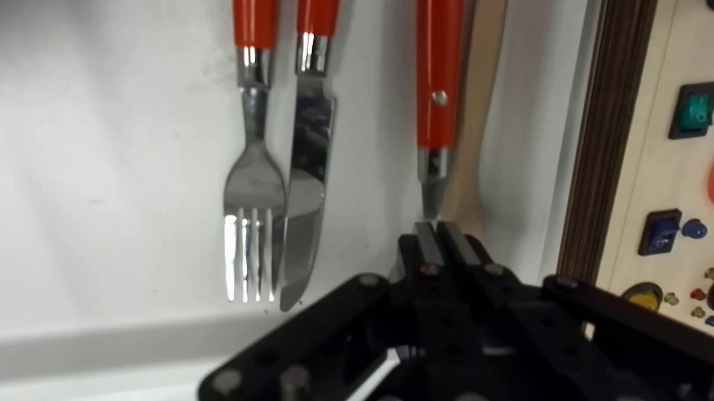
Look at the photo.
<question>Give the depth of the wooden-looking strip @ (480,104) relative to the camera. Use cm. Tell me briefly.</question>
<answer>Looks like 16.3 centimeters.</answer>
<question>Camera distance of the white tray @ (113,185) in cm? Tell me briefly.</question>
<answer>Estimated at 16.9 centimeters.</answer>
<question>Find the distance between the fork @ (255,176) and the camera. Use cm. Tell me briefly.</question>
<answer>Approximately 16.9 centimeters.</answer>
